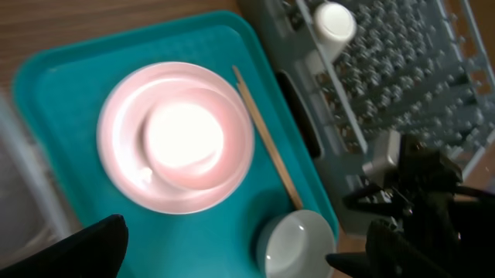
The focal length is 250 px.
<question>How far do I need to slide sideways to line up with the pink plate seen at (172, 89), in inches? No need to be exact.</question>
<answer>left 4 inches</answer>
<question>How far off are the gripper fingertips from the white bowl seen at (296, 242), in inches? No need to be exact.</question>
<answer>approx. 13 inches</answer>
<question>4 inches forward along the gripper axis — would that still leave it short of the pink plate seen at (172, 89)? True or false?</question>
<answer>true</answer>
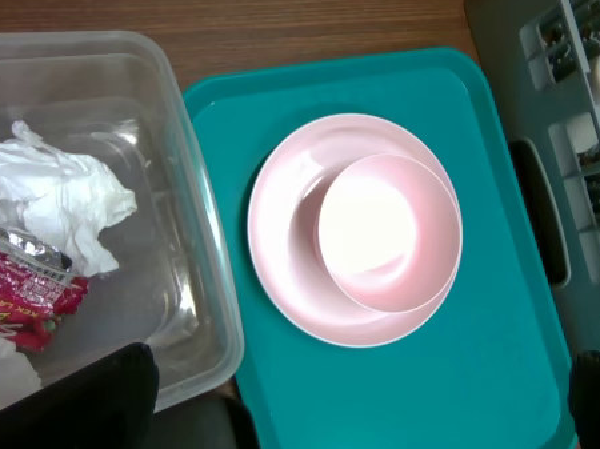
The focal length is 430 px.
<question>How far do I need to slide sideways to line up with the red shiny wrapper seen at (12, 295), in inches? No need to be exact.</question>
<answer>left 7 inches</answer>
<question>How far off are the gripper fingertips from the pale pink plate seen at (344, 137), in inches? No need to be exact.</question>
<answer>approx. 11 inches</answer>
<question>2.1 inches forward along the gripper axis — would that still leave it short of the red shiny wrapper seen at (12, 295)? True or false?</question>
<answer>true</answer>
